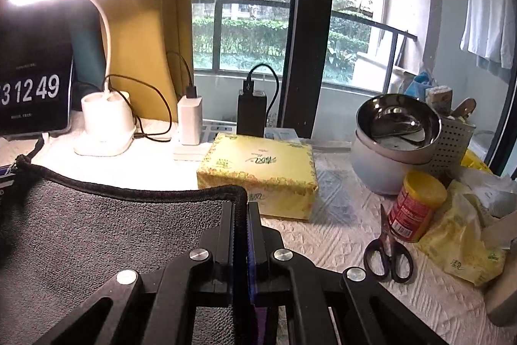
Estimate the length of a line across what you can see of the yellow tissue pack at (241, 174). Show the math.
Physical size: about 11.8 cm
Opposite edges: (197, 168), (317, 185)
Apparent size = sqrt((317 - 197)^2 + (185 - 168)^2) = 121 px
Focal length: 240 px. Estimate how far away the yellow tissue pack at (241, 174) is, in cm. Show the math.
Depth = focal length * physical size / apparent size = 240 * 11.8 / 121 = 23.4 cm
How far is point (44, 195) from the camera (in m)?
0.140
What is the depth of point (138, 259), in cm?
11.6
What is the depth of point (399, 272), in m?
0.165
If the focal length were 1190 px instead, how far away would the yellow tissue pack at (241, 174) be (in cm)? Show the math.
Depth = focal length * physical size / apparent size = 1190 * 11.8 / 121 = 116.0 cm
